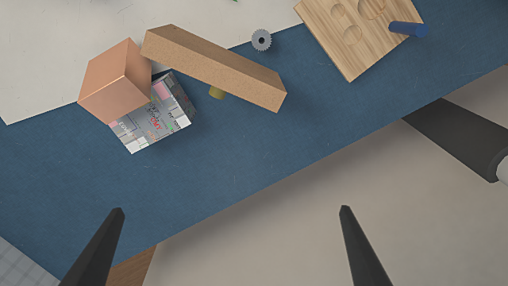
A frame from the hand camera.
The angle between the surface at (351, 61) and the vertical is 90 deg.
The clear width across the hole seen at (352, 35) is 2.5 cm.
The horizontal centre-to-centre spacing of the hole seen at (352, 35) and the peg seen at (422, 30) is 5.3 cm.
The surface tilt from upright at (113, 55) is 25 deg.
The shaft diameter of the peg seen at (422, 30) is 1.4 cm.
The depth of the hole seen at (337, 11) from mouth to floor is 0.4 cm.
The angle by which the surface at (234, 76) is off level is 0 deg.
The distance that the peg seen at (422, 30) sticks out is 6.5 cm.
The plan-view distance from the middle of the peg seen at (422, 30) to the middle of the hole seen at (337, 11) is 7.7 cm.
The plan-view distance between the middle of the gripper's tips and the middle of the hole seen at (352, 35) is 15.3 cm.
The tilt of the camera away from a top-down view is 26 deg.
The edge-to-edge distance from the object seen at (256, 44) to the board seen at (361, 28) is 4.3 cm.
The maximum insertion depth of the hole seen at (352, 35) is 0.4 cm.
